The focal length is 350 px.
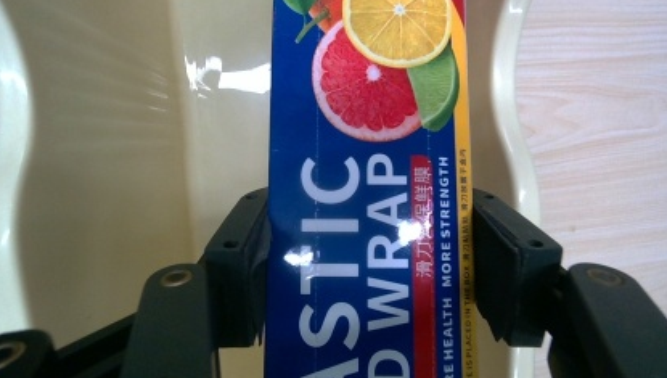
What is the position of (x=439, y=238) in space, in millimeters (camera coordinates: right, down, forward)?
(26, 12, 86)

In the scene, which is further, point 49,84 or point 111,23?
point 111,23

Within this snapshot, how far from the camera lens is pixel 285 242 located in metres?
0.085

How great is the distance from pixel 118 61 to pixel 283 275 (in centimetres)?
14.3

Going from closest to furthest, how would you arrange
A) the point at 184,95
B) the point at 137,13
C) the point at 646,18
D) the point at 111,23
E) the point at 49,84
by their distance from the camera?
the point at 49,84 → the point at 111,23 → the point at 137,13 → the point at 184,95 → the point at 646,18

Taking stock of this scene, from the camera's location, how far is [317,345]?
0.272ft

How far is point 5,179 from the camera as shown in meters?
0.098

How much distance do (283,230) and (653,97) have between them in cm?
36.4

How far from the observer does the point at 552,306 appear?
0.071m

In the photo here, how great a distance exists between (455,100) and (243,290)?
6.8 centimetres

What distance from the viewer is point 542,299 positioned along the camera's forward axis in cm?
7.2

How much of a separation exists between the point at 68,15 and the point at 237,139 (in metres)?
0.126

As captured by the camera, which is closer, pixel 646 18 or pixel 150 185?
pixel 150 185

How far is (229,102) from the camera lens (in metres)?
0.242

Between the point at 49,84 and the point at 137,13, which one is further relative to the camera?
the point at 137,13

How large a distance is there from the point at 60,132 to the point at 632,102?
39.2 cm

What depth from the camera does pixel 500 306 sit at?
0.252 ft

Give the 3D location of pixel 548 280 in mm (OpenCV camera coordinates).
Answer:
(44, 19, 71)

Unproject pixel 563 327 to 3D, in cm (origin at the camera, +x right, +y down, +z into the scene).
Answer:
(4.4, 2.6, 6.6)

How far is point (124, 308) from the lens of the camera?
151 mm

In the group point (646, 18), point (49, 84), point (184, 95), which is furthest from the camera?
point (646, 18)

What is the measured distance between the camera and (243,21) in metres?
0.237
